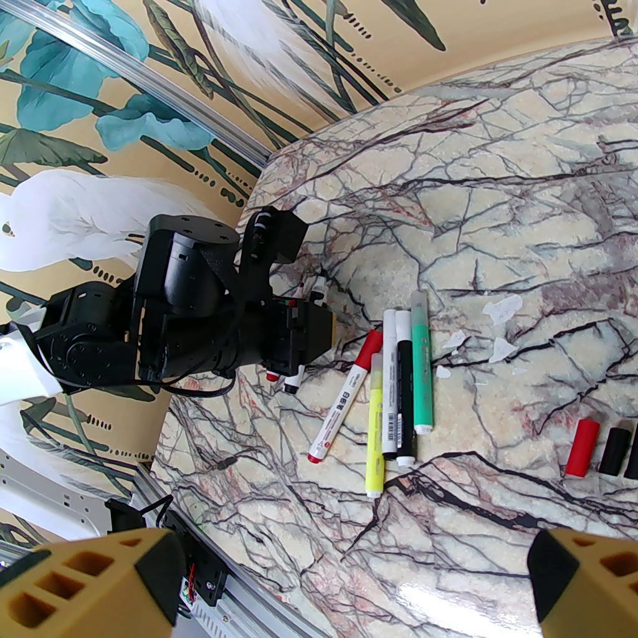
1. To slide the red pen cap at pixel <588, 428> away from the centre of the photo, which side of it should I push, left or right?
left
2. If the red pen cap at pixel <588, 428> slid a bit rightward in the camera's view, would the room between it and the gripper become larger or smaller?
larger
